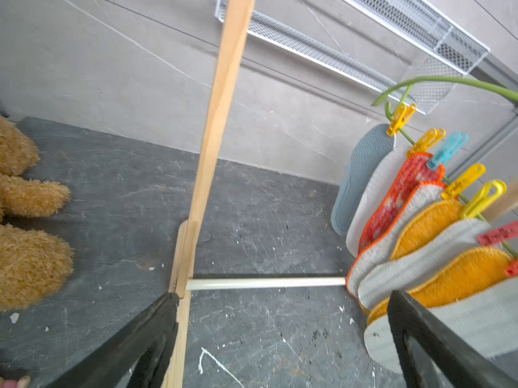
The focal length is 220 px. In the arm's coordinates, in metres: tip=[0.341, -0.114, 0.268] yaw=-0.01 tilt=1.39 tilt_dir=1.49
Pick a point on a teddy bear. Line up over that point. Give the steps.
Teddy bear: pixel (35, 256)
Spot straight below the gripper: below the image
Error right in the image ≈ -0.193 m
Error up in the image ≈ 0.081 m
Image right, in the arm's axes = (cos(yaw), sin(yaw)) = (cos(-0.01), sin(-0.01)) = (1.000, -0.010)
Image up, in the arm's axes = (-sin(yaw), cos(yaw)) = (0.010, 1.000)
Move = error right * image right + error up * image up = -0.193 * (1.000, -0.010) + 0.081 * (0.010, 1.000) = (-0.192, 0.083) m
Goal = tip + move = (0.341, -0.114) + (-0.192, 0.083) = (0.149, -0.031) m
Distance to move = sqrt((-0.192)^2 + 0.083^2) = 0.209 m
Lined up before the move (within 0.02 m)? 0.209 >= 0.02, so no
